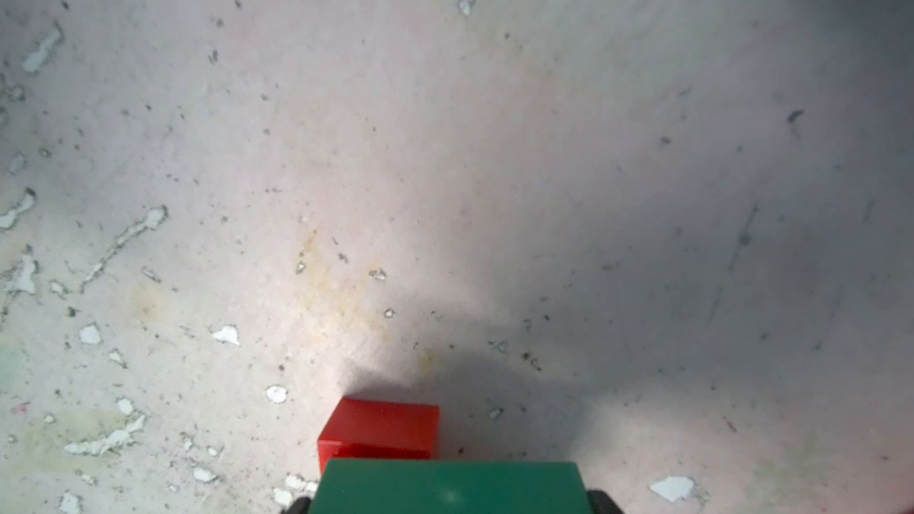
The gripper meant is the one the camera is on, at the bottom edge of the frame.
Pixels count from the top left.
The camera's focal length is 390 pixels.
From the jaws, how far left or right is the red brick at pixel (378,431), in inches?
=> Left 0.7 in.
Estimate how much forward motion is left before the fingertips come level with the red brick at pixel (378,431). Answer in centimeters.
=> Around 1.9 cm.
